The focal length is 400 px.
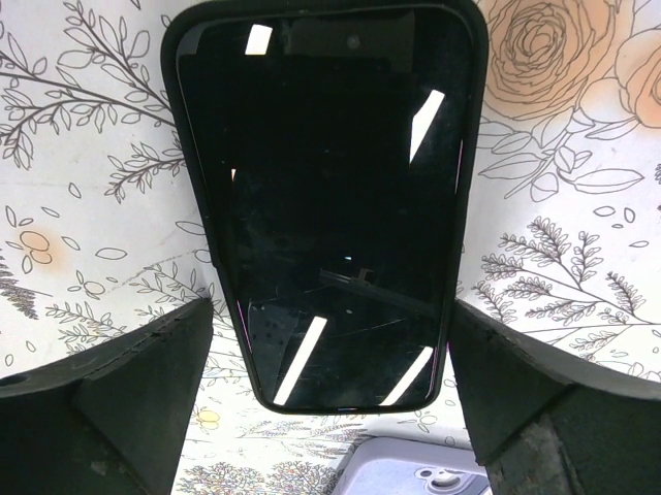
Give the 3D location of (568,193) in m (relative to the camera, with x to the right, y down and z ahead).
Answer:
(0.073, -0.018, 0.124)

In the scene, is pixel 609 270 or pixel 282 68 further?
pixel 609 270

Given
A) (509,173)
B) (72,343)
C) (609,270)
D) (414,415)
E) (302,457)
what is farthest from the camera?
(302,457)

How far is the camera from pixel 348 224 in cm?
11.7

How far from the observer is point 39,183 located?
12.1 centimetres

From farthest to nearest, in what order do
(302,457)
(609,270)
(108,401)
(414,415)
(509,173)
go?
(302,457), (414,415), (609,270), (509,173), (108,401)

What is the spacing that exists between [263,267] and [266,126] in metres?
0.045

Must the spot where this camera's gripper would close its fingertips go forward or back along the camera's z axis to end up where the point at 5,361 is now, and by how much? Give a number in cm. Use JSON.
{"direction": "forward", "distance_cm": 2.0}

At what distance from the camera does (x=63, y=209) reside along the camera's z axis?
126mm

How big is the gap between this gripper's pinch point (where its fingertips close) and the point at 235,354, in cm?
4.8

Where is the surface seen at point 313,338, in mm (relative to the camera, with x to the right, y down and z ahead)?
(-7, 31, 145)

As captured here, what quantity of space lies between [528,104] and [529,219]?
3.8cm

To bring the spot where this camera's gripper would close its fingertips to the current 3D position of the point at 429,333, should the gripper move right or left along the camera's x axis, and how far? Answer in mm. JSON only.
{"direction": "right", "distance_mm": 37}

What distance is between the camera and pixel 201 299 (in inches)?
5.35

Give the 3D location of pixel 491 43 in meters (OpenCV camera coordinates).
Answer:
(0.040, -0.052, 0.099)

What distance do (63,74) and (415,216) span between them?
0.330 ft

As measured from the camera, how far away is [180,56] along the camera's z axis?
0.296 ft

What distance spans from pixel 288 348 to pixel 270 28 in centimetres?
10.3

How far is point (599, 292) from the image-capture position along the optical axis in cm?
14.8

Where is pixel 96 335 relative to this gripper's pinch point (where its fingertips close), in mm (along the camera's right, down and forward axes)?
(-92, 15, 11)

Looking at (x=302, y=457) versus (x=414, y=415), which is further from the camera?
(x=302, y=457)

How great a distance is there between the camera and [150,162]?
117 mm

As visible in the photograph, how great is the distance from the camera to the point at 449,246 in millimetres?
122

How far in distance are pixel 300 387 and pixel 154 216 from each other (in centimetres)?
8.6

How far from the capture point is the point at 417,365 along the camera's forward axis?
153 millimetres

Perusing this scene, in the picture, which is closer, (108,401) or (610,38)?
(108,401)

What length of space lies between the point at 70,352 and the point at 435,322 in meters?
0.148
